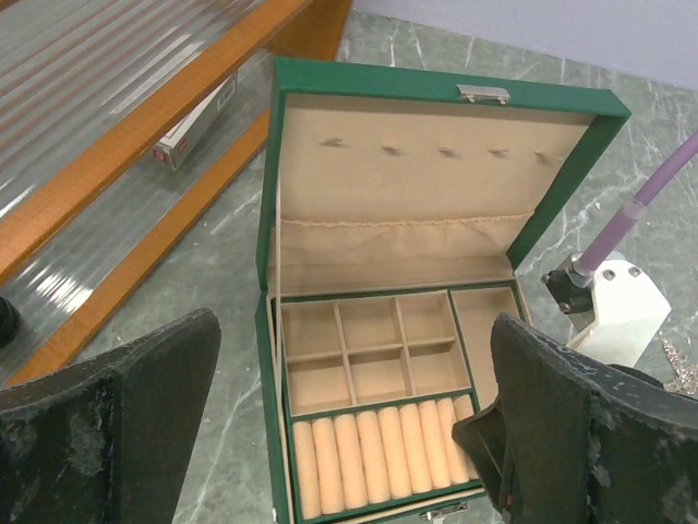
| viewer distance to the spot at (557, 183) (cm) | 36.0 |
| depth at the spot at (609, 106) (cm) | 29.5 |
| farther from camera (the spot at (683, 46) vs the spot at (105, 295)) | spot at (683, 46) |
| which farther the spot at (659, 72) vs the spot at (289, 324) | spot at (659, 72) |
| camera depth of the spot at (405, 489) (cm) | 32.9 |
